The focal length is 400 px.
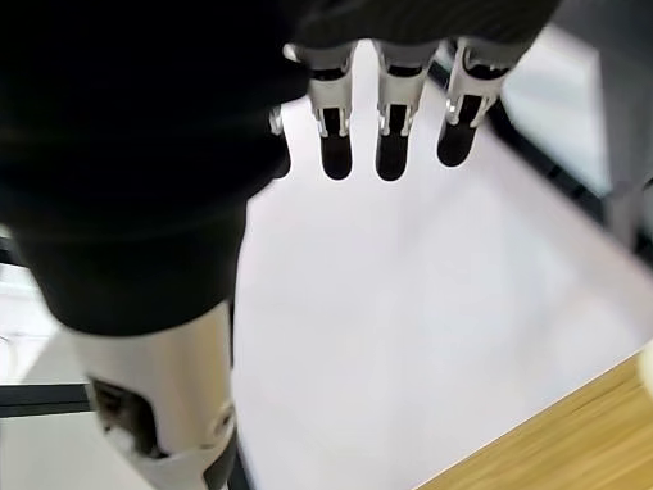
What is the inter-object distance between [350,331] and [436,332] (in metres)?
0.122

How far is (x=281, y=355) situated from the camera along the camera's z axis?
0.613m

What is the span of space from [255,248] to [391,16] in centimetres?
67.3

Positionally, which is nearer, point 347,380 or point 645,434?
point 645,434

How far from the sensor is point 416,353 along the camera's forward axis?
49.5cm

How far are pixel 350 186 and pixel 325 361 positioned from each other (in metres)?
0.271

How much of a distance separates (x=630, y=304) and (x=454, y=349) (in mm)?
174

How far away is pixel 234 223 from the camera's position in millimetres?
62

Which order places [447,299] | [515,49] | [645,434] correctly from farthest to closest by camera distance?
1. [447,299]
2. [645,434]
3. [515,49]

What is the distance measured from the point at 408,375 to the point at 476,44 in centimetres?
45.9

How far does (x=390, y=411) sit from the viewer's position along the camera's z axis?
0.490 meters

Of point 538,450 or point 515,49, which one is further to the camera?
point 538,450

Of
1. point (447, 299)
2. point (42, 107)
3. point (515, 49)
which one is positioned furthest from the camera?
point (447, 299)

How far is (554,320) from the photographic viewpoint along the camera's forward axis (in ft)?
1.382

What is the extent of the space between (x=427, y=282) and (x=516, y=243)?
0.112 meters

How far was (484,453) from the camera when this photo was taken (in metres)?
0.379

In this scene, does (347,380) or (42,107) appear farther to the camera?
(347,380)

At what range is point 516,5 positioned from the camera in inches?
2.88

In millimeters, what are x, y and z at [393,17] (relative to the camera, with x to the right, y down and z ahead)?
(11, -39, 70)

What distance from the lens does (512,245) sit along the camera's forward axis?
471mm

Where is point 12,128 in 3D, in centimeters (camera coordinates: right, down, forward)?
(-3.7, -1.4, 4.6)

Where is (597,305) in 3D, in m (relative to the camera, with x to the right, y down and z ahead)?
(0.267, 0.060, 0.404)

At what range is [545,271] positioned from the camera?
17.37 inches
